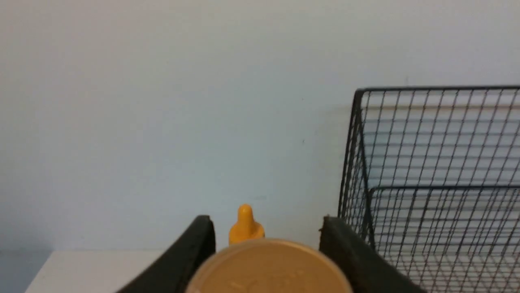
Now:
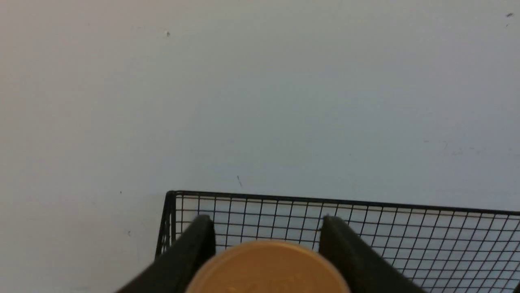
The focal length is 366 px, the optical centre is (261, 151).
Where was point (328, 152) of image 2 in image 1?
[493, 41]
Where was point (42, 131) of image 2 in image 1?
[248, 39]
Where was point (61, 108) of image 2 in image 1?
[264, 15]
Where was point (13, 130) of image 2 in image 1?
[226, 39]
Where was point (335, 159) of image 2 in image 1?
[500, 48]
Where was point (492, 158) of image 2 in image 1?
out of view
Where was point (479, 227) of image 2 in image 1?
out of view
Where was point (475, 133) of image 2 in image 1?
out of view
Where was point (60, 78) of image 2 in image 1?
out of view
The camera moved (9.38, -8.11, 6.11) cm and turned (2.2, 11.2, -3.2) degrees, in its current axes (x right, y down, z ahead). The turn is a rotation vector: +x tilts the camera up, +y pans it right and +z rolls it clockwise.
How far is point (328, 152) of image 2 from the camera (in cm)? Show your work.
Same point in image 1: (493, 41)
Lens distortion: small
Without the rotation = (493, 41) rotated by (-2.2, -11.2, 3.2) degrees = (406, 76)
Parallax in x = 406 − 328 = 78 px
Pixels from centre = 406 − 261 = 145 px
Depth = (focal length × move right − pixels from centre × move ahead) ÷ parallax = (366 × 9.38 − 145 × 6.11) ÷ 78 = (3433.08 − 885.95) ÷ 78 = 2547.13 ÷ 78 = 32.7 cm
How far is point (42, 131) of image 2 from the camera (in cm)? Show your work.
Same point in image 1: (248, 39)
Lens distortion: small
Without the rotation = (248, 39) rotated by (-2.2, -11.2, 3.2) degrees = (182, 49)
Parallax in x = 182 − 42 = 140 px
Pixels from centre = 182 − 261 = -79 px
Depth = (focal length × move right − pixels from centre × move ahead) ÷ parallax = (366 × 9.38 − (-79) × 6.11) ÷ 140 = (3433.08 − (-482.69)) ÷ 140 = 3915.77 ÷ 140 = 28.0 cm
